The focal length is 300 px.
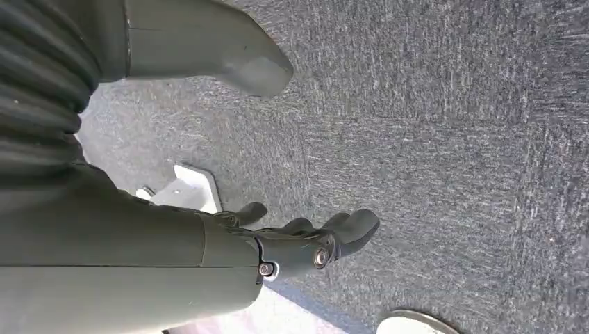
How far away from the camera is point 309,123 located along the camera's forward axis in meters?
0.759

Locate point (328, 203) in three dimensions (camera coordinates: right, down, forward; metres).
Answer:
(0.093, 0.095, 0.831)

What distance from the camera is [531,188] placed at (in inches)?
19.86

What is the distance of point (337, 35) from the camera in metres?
0.615

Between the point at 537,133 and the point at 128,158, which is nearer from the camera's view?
the point at 537,133

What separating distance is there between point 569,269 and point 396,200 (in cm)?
31.3

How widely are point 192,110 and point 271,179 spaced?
410 mm

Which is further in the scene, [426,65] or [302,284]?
[302,284]

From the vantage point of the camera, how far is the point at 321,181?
813mm

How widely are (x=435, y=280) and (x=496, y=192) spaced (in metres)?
0.272

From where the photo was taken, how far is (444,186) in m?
0.600

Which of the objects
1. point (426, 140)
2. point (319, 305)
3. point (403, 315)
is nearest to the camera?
point (426, 140)

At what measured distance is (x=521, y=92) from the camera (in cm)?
46.1

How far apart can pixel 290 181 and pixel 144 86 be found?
821 millimetres

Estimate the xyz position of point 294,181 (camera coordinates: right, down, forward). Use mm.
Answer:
(-2, 35, 883)

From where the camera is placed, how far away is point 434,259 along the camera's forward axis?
0.678 meters

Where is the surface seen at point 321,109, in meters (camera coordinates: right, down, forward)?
(0.063, -0.142, 0.719)

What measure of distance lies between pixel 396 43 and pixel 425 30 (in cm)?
5.4

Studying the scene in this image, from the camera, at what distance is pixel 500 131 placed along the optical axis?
499mm

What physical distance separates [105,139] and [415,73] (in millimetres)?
1959

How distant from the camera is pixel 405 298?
77.9 cm

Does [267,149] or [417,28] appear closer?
[417,28]

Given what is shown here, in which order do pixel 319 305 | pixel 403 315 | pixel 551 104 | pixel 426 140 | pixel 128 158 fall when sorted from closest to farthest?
pixel 551 104 → pixel 426 140 → pixel 403 315 → pixel 319 305 → pixel 128 158
